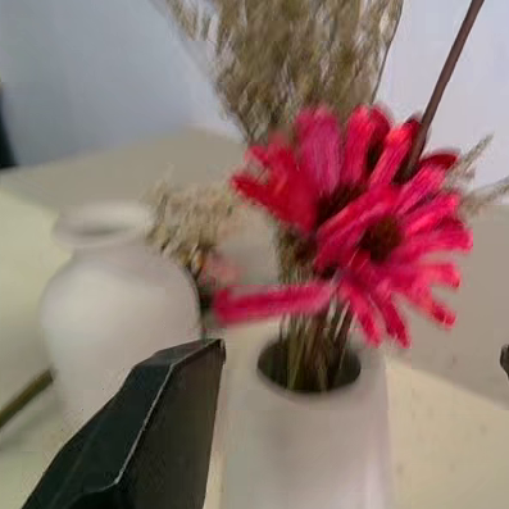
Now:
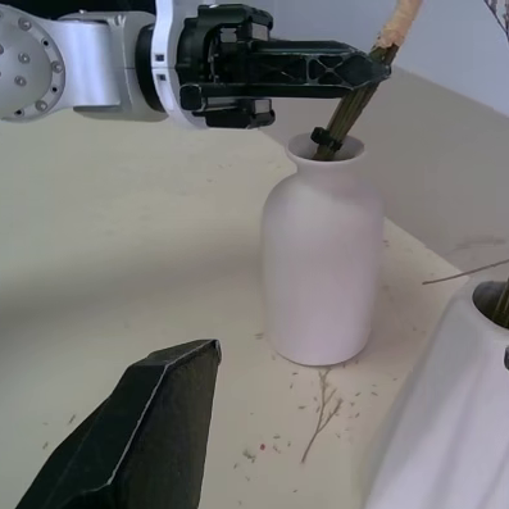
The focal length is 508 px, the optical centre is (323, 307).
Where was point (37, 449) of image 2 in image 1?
out of view
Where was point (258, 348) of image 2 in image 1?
hidden
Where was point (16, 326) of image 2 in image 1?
out of view
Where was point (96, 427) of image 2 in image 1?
on the gripper
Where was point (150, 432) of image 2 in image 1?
on the gripper
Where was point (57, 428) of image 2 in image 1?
out of view
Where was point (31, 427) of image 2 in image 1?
out of view
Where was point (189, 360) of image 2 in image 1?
on the gripper
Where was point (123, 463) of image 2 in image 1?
on the gripper
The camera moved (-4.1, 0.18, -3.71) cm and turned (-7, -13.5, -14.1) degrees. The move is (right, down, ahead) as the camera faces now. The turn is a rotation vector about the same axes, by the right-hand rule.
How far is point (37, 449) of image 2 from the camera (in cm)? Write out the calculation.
Match in image 1: out of view, so can't triangulate
Depth by eye ≈ 28.4 cm
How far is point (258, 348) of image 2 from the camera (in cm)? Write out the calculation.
Match in image 1: hidden, so can't triangulate
Depth by eye ≈ 36.2 cm
